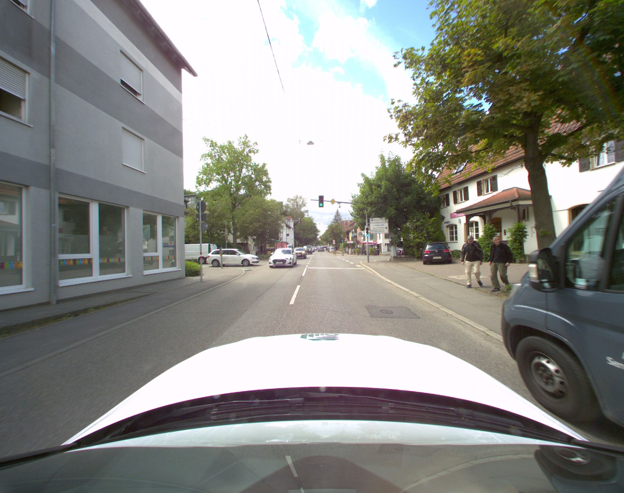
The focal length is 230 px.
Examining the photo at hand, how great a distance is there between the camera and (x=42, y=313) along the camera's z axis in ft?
17.5

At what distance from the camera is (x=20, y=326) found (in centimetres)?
456

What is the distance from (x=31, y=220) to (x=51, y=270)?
4.49 ft

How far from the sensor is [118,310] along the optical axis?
6002mm

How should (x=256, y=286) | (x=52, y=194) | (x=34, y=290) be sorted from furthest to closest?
(x=256, y=286) > (x=52, y=194) > (x=34, y=290)

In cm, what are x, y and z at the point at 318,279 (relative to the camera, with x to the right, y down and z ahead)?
(9, 161, 1103)

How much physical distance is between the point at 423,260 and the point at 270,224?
19.6 meters

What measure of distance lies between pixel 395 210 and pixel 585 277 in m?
19.5

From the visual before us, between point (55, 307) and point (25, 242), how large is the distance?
6.28 ft

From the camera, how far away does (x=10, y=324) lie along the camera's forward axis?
4588 millimetres

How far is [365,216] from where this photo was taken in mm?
21378

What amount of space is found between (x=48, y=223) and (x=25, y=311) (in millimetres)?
2317

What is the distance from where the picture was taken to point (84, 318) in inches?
209

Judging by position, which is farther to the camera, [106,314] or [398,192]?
[398,192]

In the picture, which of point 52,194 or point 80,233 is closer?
point 52,194

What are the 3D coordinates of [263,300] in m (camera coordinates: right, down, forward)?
(-1.55, 1.60, 6.84)

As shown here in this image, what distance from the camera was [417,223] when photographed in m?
19.3

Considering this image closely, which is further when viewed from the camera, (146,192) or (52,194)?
(146,192)

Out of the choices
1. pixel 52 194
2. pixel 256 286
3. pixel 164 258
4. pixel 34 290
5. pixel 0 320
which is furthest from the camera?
pixel 164 258

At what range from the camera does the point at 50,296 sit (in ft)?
20.9

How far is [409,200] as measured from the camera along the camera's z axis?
1924cm

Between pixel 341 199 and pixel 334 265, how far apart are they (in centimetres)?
593

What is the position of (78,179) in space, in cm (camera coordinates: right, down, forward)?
(-730, -199, 717)
